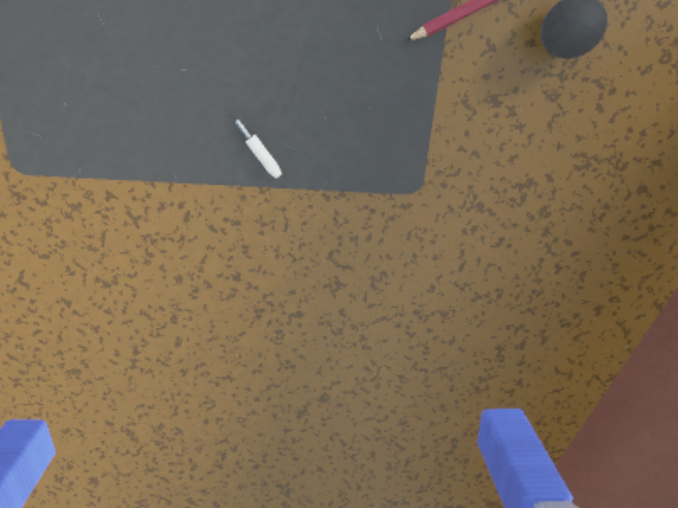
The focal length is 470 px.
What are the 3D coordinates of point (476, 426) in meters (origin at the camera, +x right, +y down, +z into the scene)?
(0.152, 0.191, 0.536)

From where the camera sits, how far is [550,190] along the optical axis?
0.427 metres

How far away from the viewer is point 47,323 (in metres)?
0.459

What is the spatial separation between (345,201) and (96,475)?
443 mm

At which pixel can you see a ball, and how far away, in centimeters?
(574,26), 33.5 centimeters

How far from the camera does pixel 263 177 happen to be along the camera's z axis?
40.8 centimetres

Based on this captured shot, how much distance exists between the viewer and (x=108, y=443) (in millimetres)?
526

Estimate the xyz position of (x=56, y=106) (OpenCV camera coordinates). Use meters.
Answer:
(-0.234, -0.122, 0.375)

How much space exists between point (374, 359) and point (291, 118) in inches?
10.09

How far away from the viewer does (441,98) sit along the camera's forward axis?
390 millimetres

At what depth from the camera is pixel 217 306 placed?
46.0 cm

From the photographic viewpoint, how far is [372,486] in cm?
56.9

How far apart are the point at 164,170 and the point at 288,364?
0.756 feet

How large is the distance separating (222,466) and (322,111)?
417 mm

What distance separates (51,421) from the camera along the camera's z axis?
1.672 feet

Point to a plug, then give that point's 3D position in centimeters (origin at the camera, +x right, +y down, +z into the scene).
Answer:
(259,152), at (-6.6, -8.5, 38.8)
